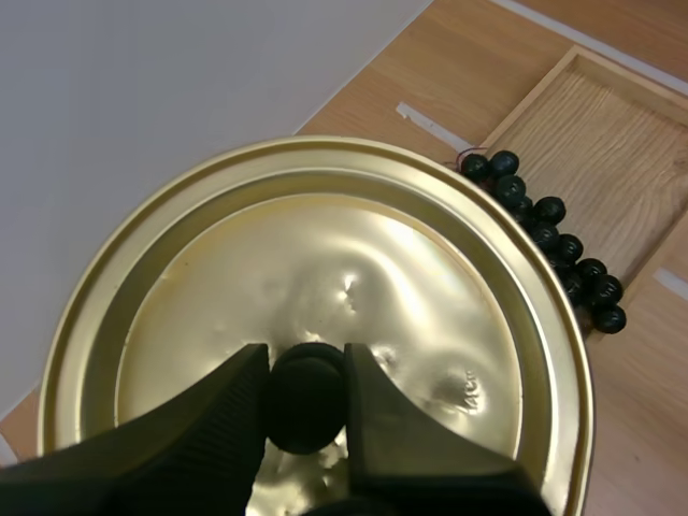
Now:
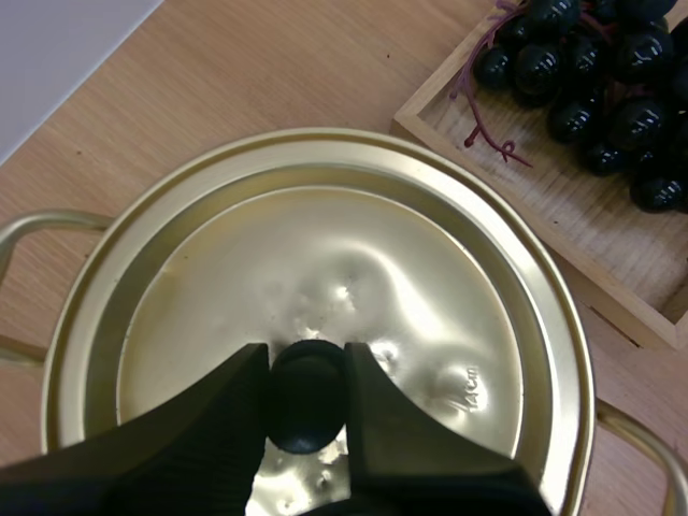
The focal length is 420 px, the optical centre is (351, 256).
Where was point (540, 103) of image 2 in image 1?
hidden
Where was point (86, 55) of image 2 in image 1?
hidden
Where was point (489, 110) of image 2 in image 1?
hidden
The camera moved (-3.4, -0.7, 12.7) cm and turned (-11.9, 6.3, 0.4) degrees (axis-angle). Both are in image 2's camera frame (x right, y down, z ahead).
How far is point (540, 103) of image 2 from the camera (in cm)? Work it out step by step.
Match in image 1: hidden, so can't triangulate
Depth ≈ 19.3 cm
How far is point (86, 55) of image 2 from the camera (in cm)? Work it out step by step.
Match in image 1: hidden, so can't triangulate
Depth ≈ 22.2 cm
